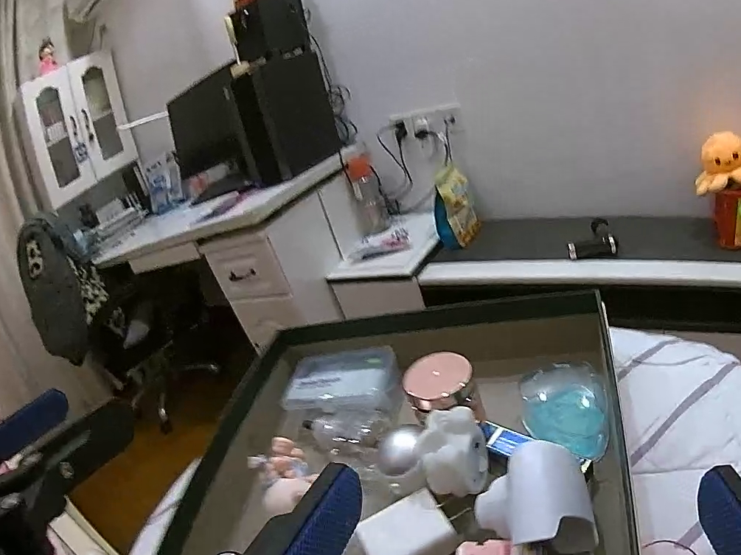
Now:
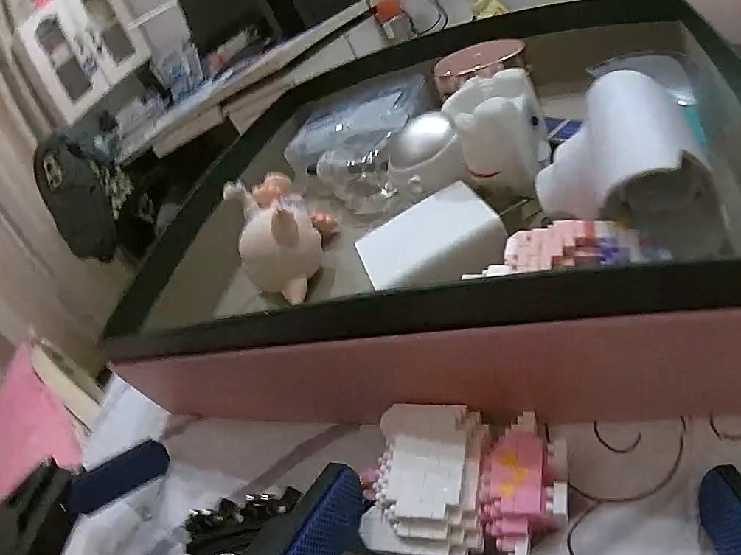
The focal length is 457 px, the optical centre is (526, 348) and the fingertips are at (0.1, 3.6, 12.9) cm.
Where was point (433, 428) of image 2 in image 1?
out of view
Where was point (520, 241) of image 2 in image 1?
[465, 554]
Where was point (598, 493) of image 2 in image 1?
out of view
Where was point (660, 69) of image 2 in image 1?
[574, 379]
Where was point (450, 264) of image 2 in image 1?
out of view
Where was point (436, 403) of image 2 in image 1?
out of view
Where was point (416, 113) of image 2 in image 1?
[390, 399]
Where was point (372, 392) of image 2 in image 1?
out of view
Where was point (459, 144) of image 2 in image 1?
[425, 465]
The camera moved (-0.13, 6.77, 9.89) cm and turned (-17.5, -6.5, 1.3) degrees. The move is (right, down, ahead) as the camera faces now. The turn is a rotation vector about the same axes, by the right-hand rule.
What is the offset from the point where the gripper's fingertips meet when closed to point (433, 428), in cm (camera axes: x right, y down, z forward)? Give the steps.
In image 1: out of view, so can't triangulate
Depth: about 11.2 cm
Right of the camera = (x - centre x) * depth / focal length = (433 - 526) * 11.2 / 457 = -2.3 cm
Down from the camera = (y - centre y) * depth / focal length = (428 - 348) * 11.2 / 457 = 2.0 cm
From the fingertips = (right, down, depth) - fingertips = (-2.3, 2.0, 11.2) - (0.1, 3.6, 12.9) = (-2.4, -1.6, -1.7) cm
If I closed now, would that point be between the fingertips? no
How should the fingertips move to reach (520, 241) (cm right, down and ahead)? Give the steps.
In image 1: (465, 554)
Lens distortion: too large to triangulate
Depth: about 13.2 cm
Right of the camera = (x - centre x) * depth / focal length = (520 - 526) * 13.2 / 457 = -0.2 cm
Down from the camera = (y - centre y) * depth / focal length = (241 - 348) * 13.2 / 457 = -3.1 cm
From the fingertips = (right, down, depth) - fingertips = (-0.2, -3.1, 13.2) - (0.1, 3.6, 12.9) = (-0.3, -6.7, 0.3) cm
If I closed now, would that point be between the fingertips? no
